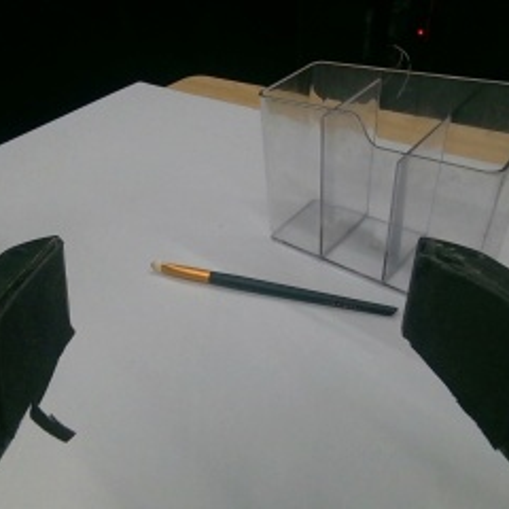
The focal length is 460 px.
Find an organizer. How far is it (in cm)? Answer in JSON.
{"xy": [387, 119], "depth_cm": 27.0}
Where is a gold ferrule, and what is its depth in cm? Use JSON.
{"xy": [181, 270], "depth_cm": 29.6}
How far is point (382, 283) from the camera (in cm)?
26.6
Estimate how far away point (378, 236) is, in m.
0.248
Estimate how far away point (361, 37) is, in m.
1.476
